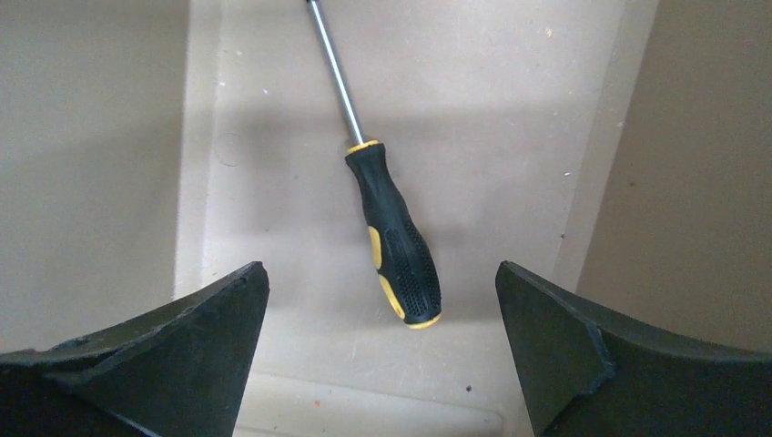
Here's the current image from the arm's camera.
forward distance from the gripper tips along the approach axis to the screwdriver: 0.5 inches
the screwdriver left/right from fingers: 0.3 inches to the right
